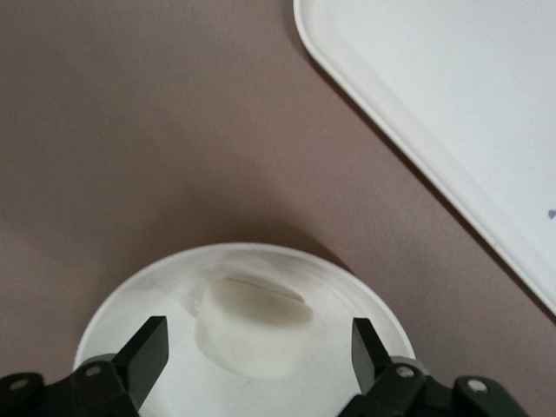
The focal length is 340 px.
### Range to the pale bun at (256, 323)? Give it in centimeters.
19.5

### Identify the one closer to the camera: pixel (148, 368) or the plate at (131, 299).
pixel (148, 368)

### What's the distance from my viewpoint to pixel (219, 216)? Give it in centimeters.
19.1

